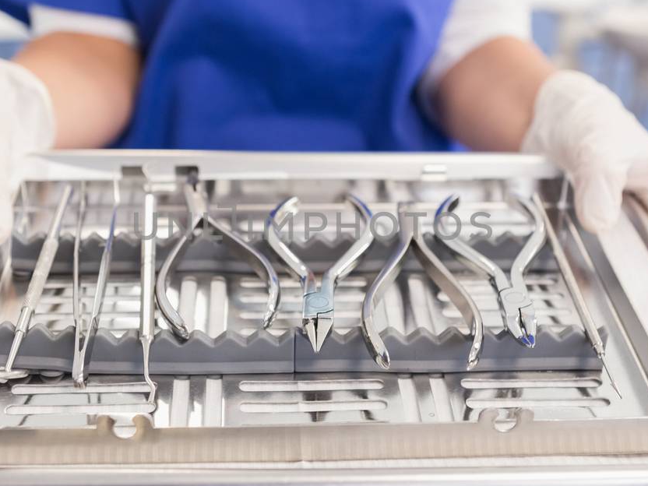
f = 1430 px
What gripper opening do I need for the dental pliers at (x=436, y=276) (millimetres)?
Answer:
Best guess: 41 mm.
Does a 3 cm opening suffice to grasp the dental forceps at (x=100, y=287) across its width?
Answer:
yes
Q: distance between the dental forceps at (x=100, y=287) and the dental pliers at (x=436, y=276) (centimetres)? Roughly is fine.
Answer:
About 14 cm, straight-line.
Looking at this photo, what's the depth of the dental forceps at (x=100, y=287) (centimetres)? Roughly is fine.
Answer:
Roughly 60 cm.
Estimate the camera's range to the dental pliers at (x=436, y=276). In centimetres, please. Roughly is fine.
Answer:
Estimated at 61 cm.
